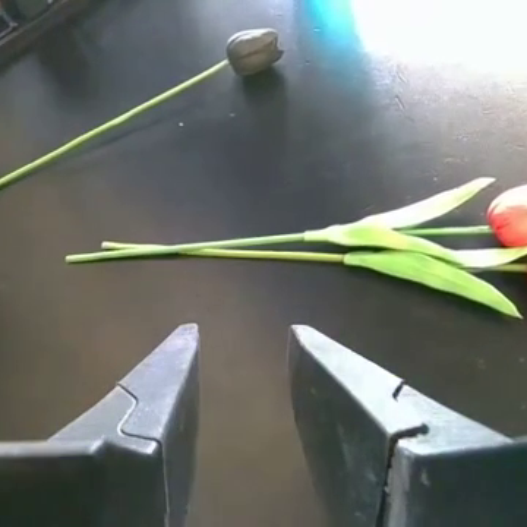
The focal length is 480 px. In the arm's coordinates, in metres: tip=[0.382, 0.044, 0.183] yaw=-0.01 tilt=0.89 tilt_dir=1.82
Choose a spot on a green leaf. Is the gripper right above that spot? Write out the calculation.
Green leaf: pixel (412, 265)
Where the gripper would land: (328, 447)
Offset right in the picture ≈ 0.062 m
Offset up in the picture ≈ 0.101 m
Picture right, in the arm's axes = (cos(yaw), sin(yaw)) = (cos(-0.01), sin(-0.01)) = (1.000, -0.010)
Picture up, in the arm's axes = (-sin(yaw), cos(yaw)) = (0.010, 1.000)
Move = offset right × picture right + offset up × picture up = 0.062 × (1.000, -0.010) + 0.101 × (0.010, 1.000) = (0.063, 0.100) m
Goal = tip + move = (0.382, 0.044) + (0.063, 0.100) = (0.445, 0.144) m
Length of the move = √(0.063² + 0.100²) = 0.118 m
Lined up (within 0.02 m)? 0.118 ≥ 0.02, so no
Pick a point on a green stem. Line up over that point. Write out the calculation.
Green stem: pixel (210, 72)
Where the gripper would land: (328, 447)
Offset right in the picture ≈ -0.069 m
Offset up in the picture ≈ 0.321 m
Picture right, in the arm's axes = (cos(yaw), sin(yaw)) = (cos(-0.01), sin(-0.01)) = (1.000, -0.010)
Picture up, in the arm's axes = (-sin(yaw), cos(yaw)) = (0.010, 1.000)
Move = offset right × picture right + offset up × picture up = -0.069 × (1.000, -0.010) + 0.321 × (0.010, 1.000) = (-0.066, 0.322) m
Goal = tip + move = (0.382, 0.044) + (-0.066, 0.322) = (0.316, 0.366) m
Length of the move = √((-0.066)² + 0.322²) = 0.329 m
Lined up to begin with (within 0.02 m)? 0.329 ≥ 0.02, so no
